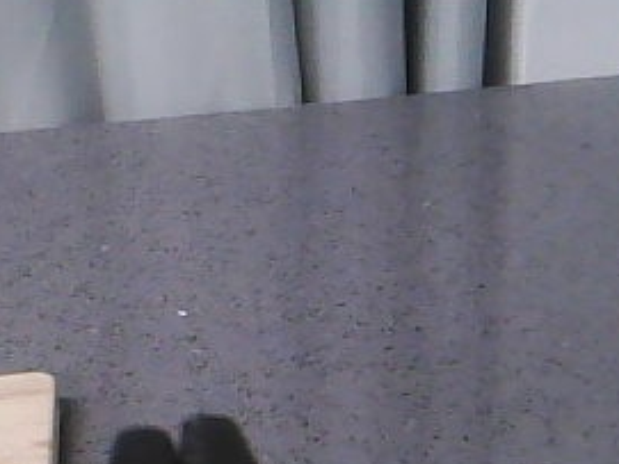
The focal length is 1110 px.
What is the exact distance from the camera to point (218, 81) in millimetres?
751

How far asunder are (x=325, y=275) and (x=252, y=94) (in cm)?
22.3

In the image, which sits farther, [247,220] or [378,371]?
[247,220]

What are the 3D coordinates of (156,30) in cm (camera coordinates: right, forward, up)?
(-10.2, 73.6, 13.4)

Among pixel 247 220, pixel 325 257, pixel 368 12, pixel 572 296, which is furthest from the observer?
pixel 368 12

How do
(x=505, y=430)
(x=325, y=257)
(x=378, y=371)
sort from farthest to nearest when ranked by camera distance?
(x=325, y=257), (x=378, y=371), (x=505, y=430)

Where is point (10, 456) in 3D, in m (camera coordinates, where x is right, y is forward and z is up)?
(-0.115, 0.423, -0.086)

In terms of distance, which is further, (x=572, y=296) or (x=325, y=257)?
(x=325, y=257)

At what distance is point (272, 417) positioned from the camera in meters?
0.469

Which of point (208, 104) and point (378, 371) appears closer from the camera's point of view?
point (378, 371)

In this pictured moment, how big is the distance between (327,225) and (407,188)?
0.062 meters

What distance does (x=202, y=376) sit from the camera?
1.622 ft

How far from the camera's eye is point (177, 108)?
2.502 feet

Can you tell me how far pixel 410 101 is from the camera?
0.759 metres

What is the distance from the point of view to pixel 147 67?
750mm

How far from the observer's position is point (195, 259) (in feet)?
1.921

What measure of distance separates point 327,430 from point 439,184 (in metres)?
0.231

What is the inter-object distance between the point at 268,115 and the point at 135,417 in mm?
322

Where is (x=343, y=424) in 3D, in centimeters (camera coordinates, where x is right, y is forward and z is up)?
(1.4, 46.4, -7.8)

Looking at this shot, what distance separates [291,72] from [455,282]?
0.816 feet

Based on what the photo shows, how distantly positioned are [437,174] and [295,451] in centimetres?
25.6

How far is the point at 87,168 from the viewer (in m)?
0.688

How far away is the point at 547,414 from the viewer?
1.534 ft
